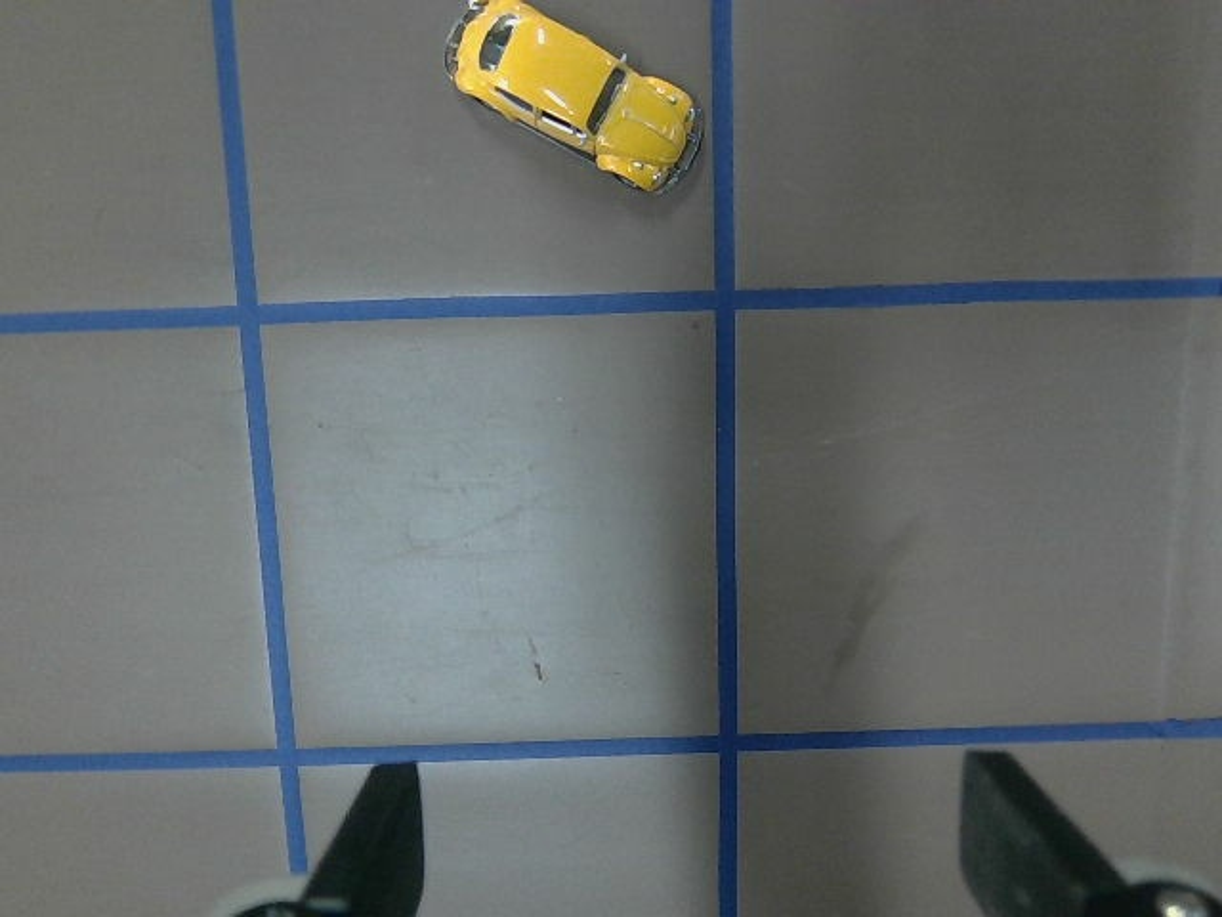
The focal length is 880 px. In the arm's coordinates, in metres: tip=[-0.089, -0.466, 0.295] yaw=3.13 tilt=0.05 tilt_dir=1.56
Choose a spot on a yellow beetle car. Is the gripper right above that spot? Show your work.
Yellow beetle car: at (524, 65)
Going straight down, the gripper lands at: (639, 482)
Gap right in the image ≈ -0.052 m
Gap up in the image ≈ 0.200 m
Image right, in the arm's axes = (cos(yaw), sin(yaw)) = (cos(3.13), sin(3.13)) = (-1.000, 0.012)
Image up, in the arm's axes = (-sin(yaw), cos(yaw)) = (-0.012, -1.000)
Move = gap right × image right + gap up × image up = -0.052 × (-1.000, 0.012) + 0.200 × (-0.012, -1.000) = (0.050, -0.201) m
New position = tip + move = (-0.089, -0.466) + (0.050, -0.201) = (-0.039, -0.667) m
Length of the move = √(0.050² + (-0.201)²) = 0.207 m
Lined up (within 0.02 m)? 0.207 ≥ 0.02, so no
